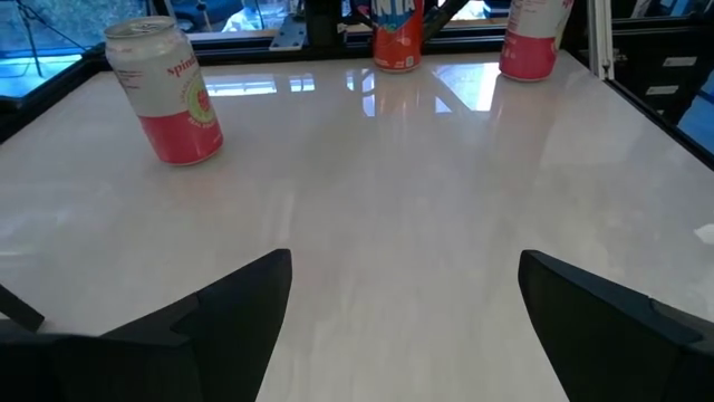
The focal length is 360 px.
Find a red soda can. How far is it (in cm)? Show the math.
Position in the image: (397, 28)
Endpoints: (374, 36), (421, 36)
Size in pixels = 421 − 374 = 47 px
True size ≈ 6.2 cm
Depth = focal length × true size ÷ size in pixels = 360 × 6.2 ÷ 47 = 47.5 cm
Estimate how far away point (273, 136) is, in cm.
39.7
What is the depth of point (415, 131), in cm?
39.2
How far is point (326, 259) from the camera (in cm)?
26.8
